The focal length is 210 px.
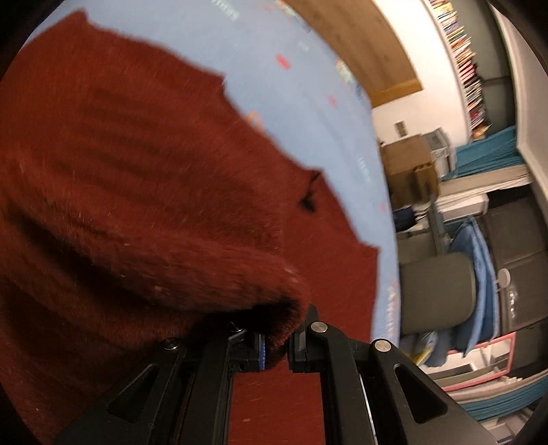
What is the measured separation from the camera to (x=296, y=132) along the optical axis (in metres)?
0.33

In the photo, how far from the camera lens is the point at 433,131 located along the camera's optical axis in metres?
1.38

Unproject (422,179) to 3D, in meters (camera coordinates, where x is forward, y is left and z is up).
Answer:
(1.388, -1.195, 0.408)

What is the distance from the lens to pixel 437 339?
72.0 cm

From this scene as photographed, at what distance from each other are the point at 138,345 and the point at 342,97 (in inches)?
36.44

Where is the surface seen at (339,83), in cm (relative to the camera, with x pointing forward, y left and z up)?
(76.0, -28.6, 66.4)

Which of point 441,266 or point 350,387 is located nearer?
point 350,387

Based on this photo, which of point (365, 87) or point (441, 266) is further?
point (365, 87)

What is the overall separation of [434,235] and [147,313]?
1651mm

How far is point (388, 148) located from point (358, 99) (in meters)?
0.85

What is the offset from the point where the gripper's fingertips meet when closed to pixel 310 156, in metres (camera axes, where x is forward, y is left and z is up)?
(0.212, -0.059, 0.159)

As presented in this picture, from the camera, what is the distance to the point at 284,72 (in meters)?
0.37

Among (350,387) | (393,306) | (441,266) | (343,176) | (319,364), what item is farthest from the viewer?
(441,266)

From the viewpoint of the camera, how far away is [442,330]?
28.35 inches

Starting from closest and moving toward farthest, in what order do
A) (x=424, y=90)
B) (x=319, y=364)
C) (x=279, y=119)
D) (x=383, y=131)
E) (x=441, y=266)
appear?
(x=319, y=364) → (x=279, y=119) → (x=441, y=266) → (x=424, y=90) → (x=383, y=131)

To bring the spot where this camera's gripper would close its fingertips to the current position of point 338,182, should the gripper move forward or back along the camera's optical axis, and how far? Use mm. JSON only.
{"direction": "forward", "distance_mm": 287}

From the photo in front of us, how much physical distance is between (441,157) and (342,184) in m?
1.64

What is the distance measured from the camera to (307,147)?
0.34 m

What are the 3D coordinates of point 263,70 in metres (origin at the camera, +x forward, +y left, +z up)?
(0.301, 0.022, 0.287)

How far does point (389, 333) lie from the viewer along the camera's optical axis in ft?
1.71

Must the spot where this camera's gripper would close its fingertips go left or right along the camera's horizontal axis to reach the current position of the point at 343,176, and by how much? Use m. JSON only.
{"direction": "right", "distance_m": 0.152}

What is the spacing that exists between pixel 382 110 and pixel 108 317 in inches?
77.83

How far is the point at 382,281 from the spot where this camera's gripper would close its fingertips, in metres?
0.50

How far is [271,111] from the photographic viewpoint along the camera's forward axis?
11.17 inches

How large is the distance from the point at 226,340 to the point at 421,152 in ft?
6.30

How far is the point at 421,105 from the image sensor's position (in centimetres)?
122.6
